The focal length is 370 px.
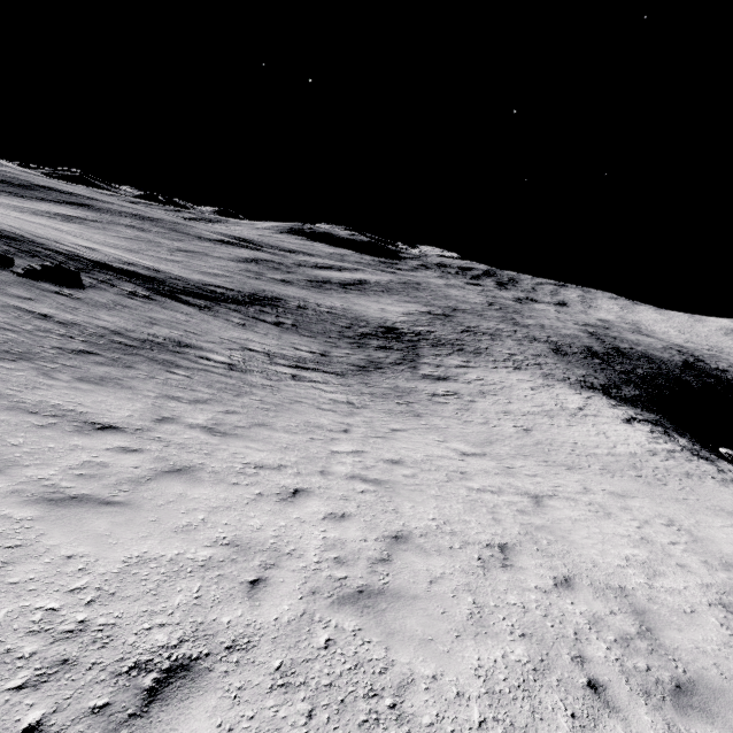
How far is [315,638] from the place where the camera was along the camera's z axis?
3.92 meters

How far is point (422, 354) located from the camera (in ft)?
111

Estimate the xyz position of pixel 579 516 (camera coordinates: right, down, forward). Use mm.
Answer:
(5742, 4030, 9899)

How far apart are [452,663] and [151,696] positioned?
2.96 metres

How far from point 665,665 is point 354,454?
728 centimetres

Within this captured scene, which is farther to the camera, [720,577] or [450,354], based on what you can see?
[450,354]

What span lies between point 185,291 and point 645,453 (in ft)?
106

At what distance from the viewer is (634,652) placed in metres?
5.07

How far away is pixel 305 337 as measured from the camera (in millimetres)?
29219

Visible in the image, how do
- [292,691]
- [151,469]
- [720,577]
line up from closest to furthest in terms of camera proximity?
[292,691] < [151,469] < [720,577]

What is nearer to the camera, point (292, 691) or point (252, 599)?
point (292, 691)

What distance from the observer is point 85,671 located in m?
2.96

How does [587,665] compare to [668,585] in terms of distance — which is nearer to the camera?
[587,665]

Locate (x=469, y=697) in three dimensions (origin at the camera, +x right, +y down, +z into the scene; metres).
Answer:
(1.03, 3.31, 3.68)

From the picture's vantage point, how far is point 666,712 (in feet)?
13.6

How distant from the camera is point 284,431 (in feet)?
35.7

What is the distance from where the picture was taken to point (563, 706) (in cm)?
387

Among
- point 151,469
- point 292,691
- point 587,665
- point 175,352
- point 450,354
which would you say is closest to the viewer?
point 292,691

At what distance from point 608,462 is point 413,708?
1633cm

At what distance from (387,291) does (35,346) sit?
200 feet

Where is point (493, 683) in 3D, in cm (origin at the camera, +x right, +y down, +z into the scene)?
(136, 339, 394)

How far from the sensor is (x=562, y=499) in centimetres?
1097

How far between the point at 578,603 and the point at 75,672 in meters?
6.58
